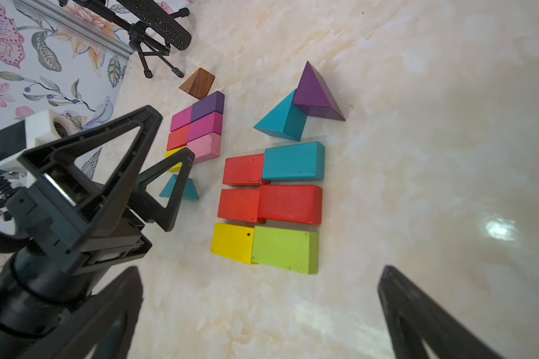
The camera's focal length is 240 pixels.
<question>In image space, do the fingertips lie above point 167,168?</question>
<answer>No.</answer>
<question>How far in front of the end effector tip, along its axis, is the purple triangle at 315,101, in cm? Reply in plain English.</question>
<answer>Projected onto the approach axis, the distance from the fingertips to the purple triangle at 315,101 comes to 14cm.</answer>
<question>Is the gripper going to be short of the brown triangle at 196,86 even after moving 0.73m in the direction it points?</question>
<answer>No.</answer>
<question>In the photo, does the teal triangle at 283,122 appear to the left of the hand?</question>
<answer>No.</answer>
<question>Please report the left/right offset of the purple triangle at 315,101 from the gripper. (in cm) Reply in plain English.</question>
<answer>The horizontal offset in the image from the tool tip to the purple triangle at 315,101 is 5cm right.</answer>
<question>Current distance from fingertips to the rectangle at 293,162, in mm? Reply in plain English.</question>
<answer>Right now, the rectangle at 293,162 is 139mm from the gripper tips.</answer>
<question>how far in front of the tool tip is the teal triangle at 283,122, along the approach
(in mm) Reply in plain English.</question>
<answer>The axial distance from the jaws to the teal triangle at 283,122 is 150mm.</answer>
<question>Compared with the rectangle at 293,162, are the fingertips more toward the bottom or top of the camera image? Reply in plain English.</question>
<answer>The fingertips are nearer the bottom of the camera image than the rectangle at 293,162.</answer>
